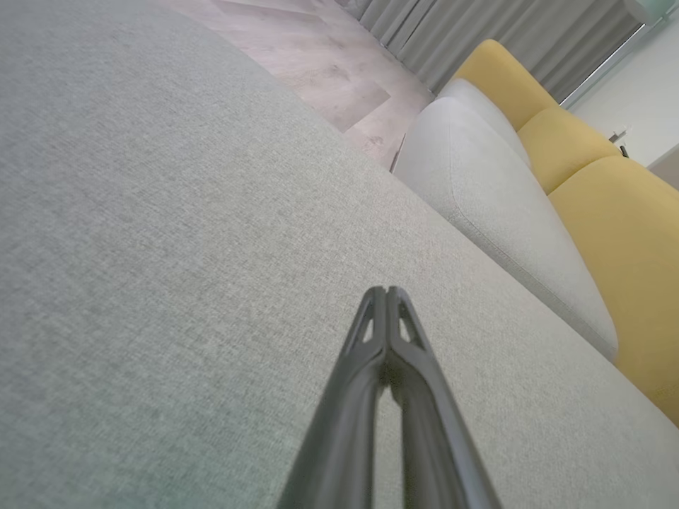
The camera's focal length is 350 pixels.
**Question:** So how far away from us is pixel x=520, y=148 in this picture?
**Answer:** 1.794 meters

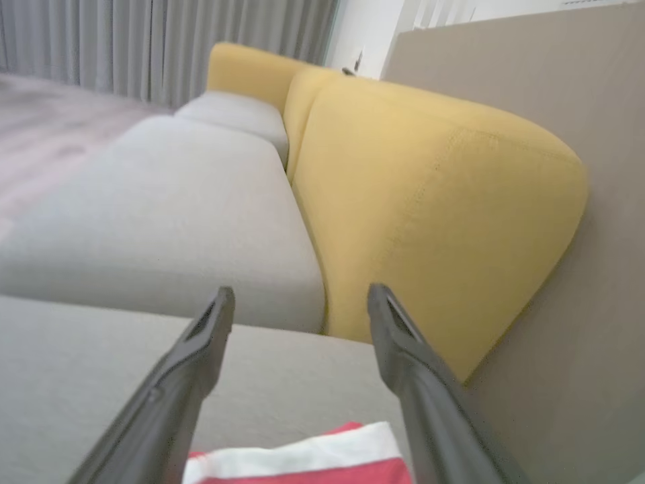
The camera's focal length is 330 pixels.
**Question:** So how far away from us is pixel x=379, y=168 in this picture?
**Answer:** 0.571 meters

